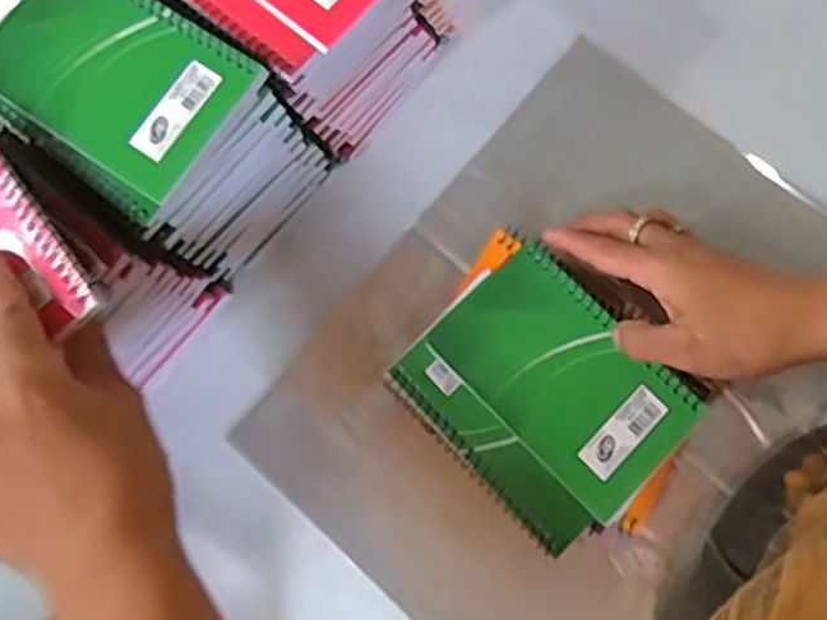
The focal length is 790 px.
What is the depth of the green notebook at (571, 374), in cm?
42.2
